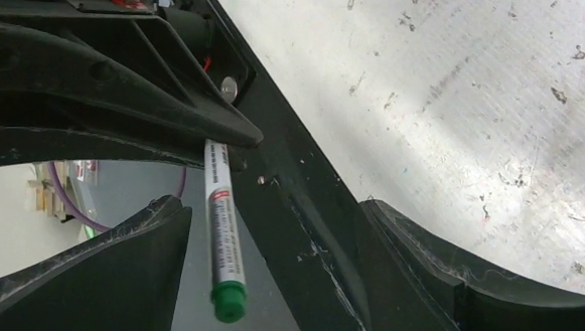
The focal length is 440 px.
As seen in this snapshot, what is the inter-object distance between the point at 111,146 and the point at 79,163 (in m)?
0.739

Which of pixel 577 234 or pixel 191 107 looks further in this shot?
pixel 577 234

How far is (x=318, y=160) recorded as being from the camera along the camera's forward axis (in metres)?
0.390

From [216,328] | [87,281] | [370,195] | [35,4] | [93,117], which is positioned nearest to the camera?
[87,281]

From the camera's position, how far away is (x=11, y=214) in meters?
2.370

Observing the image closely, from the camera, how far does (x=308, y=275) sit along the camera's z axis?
403 mm

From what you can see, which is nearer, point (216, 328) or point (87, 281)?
point (87, 281)

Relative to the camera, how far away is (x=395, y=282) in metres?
0.099

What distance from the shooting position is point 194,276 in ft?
1.827

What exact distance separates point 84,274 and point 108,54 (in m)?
0.137

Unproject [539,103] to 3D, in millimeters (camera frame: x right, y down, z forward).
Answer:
(143, -36, 255)

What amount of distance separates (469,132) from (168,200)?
0.220 meters

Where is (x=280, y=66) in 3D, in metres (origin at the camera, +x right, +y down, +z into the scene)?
(-0.012, -0.096, 0.422)

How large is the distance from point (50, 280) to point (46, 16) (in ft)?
0.372

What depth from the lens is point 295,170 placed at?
16.18 inches

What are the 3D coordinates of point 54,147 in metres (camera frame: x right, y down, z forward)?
(-0.095, -0.007, 0.171)

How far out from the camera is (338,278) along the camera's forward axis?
1.233ft

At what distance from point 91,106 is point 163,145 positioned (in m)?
0.034

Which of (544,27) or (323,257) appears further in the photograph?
(323,257)

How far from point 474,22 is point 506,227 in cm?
13.1

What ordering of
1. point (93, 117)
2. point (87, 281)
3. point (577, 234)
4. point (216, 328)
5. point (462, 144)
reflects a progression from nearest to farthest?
point (87, 281), point (93, 117), point (577, 234), point (462, 144), point (216, 328)

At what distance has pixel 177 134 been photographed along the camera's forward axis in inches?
7.64

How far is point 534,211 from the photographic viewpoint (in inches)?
10.27
